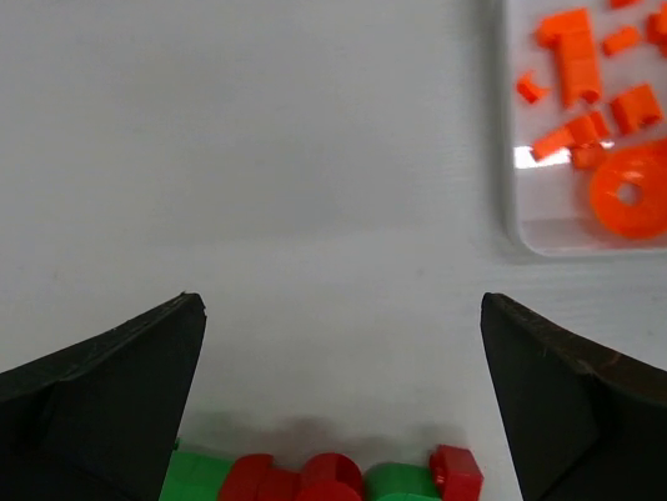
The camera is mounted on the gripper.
**Question:** Which has the larger depth value, the surface at (114, 336) or the surface at (590, 31)? Reply in plain English.
**Answer:** Farther: the surface at (590, 31)

**Question:** what is distance between the surface at (590, 31) and the surface at (114, 336)
Reply in plain English.
**Answer:** My estimate is 26.2 centimeters.

**Question:** What's the z-distance of the surface at (512, 305) from the camera? Reply in plain English.
**Answer:** I'd say 12.6 centimeters.

**Question:** From the camera, how far is the surface at (486, 96)? Reply in plain English.
**Answer:** It's roughly 27.3 centimeters from the lens.

